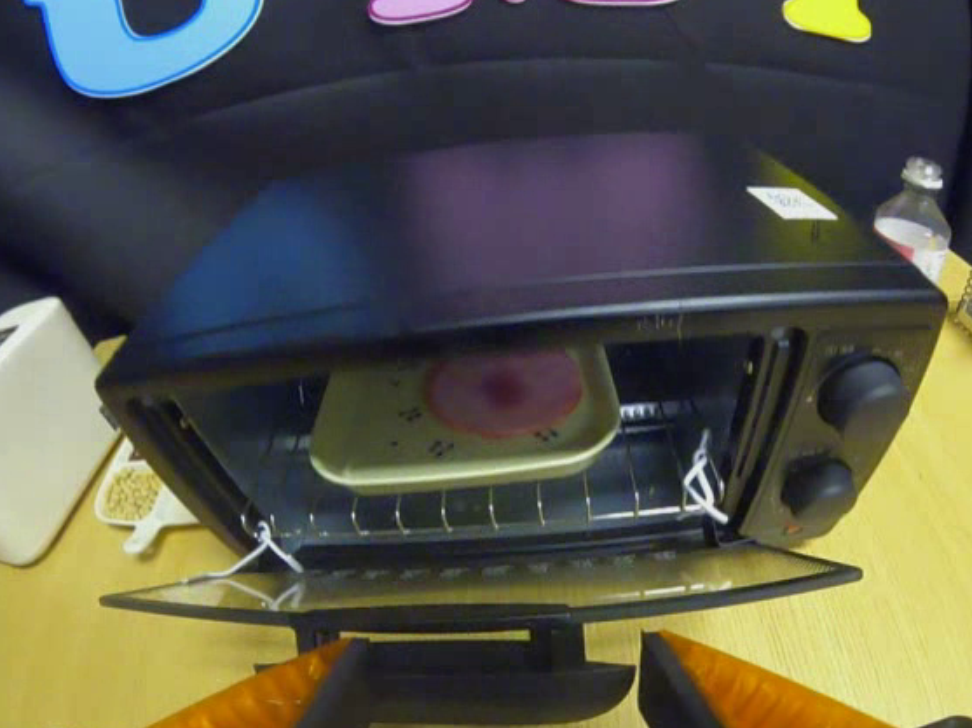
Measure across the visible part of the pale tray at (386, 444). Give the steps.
Actual size ≈ 17.4 cm
Opposite edges: (310, 438), (618, 405)
Size in pixels = √((618 - 310)² + (438 - 405)²) = 310 px
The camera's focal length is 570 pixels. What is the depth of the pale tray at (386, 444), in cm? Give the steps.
Distance = focal length · actual size / size in pixels = 570 · 17.4 / 310 = 32.0 cm
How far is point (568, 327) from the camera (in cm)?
17.3
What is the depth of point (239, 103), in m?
0.525
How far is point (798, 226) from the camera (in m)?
0.202
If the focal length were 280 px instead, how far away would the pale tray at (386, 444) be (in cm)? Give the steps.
Distance = focal length · actual size / size in pixels = 280 · 17.4 / 310 = 15.7 cm
